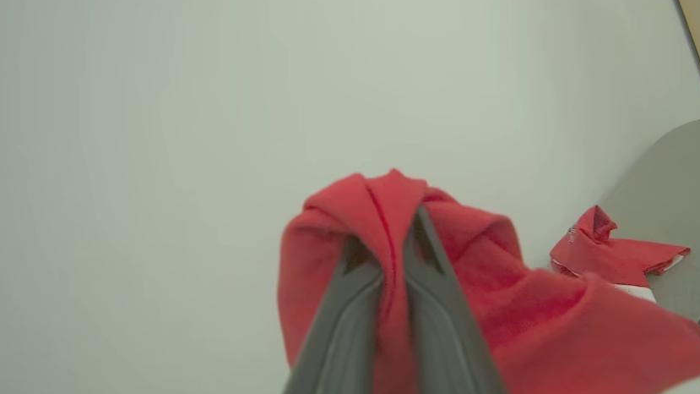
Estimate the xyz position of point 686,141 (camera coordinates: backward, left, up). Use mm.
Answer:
(-942, -851, 134)

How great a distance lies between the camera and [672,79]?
3.971 feet

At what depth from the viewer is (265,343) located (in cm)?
55.8

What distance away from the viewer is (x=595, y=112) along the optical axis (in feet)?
3.199

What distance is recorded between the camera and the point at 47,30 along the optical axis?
47.6 centimetres

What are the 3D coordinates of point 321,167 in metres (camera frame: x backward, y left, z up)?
(-0.615, 0.041, 0.043)

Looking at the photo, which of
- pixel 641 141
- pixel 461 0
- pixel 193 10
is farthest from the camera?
pixel 641 141

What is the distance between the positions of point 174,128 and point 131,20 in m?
0.144

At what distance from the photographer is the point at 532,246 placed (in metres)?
0.796

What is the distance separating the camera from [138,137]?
513 millimetres

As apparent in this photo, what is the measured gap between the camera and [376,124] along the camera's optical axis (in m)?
0.661

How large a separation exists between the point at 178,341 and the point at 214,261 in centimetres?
9.5

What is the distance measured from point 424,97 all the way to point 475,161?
15.5 cm

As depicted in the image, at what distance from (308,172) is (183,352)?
0.265m

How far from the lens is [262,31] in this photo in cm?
59.1

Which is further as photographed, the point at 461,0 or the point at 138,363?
the point at 461,0

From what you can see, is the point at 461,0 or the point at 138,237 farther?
the point at 461,0
